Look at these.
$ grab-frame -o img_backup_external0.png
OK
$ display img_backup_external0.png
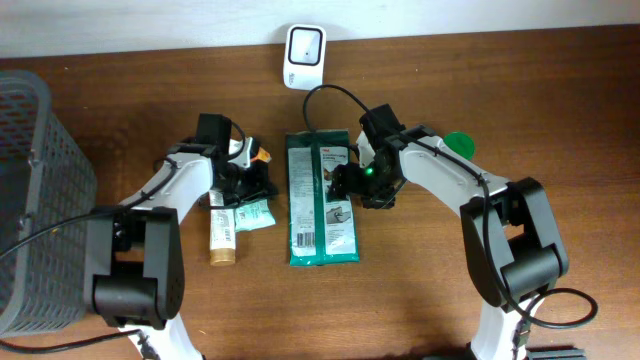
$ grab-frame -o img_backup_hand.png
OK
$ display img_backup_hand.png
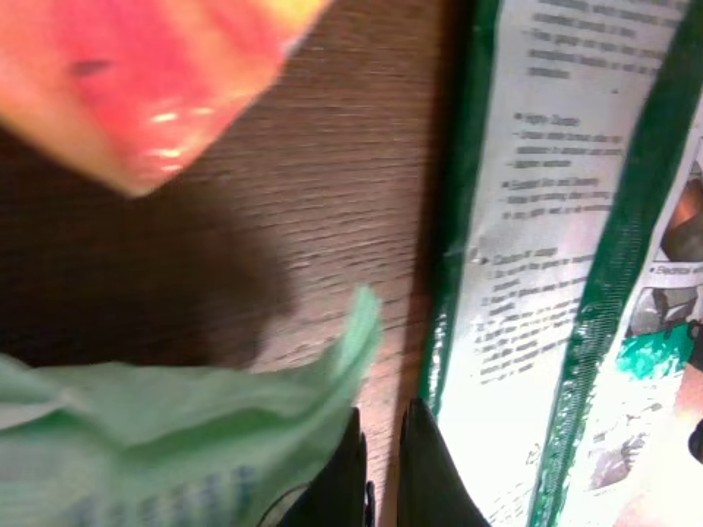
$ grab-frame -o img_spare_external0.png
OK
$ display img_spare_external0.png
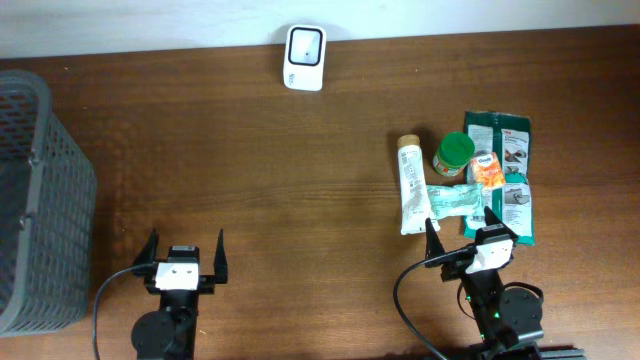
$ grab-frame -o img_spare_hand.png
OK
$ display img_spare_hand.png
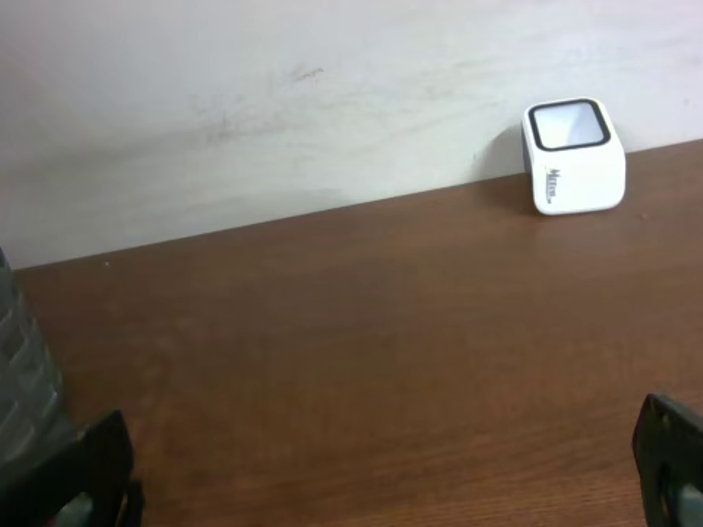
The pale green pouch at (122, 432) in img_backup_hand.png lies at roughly 8.9 cm from the camera.
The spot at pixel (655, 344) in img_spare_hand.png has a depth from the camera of 31.3 cm.
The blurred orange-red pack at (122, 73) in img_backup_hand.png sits 4.9 cm from the camera.
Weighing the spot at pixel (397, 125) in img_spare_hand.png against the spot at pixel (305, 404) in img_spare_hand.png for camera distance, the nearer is the spot at pixel (305, 404) in img_spare_hand.png.
